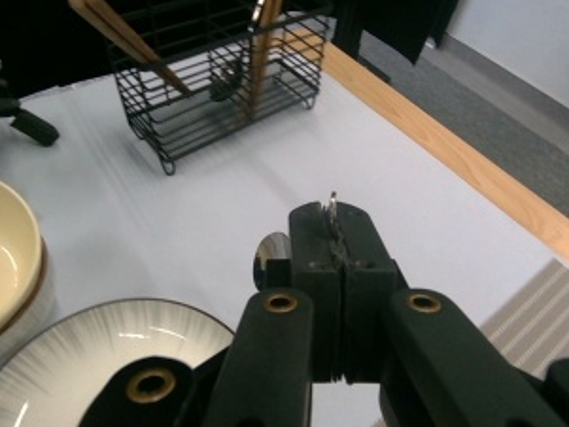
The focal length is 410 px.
**distance from camera to the spot at (329, 118) in cm?**
49.2 centimetres

**what is distance of the spot at (392, 193) to the camera
I need it in cm.**
42.5 centimetres

**I'd like the distance from the camera to the spot at (380, 70). I need it in cm.**
172.5 centimetres

**How far is the spot at (526, 146) to the spot at (380, 70) in cm?**
64.3 centimetres

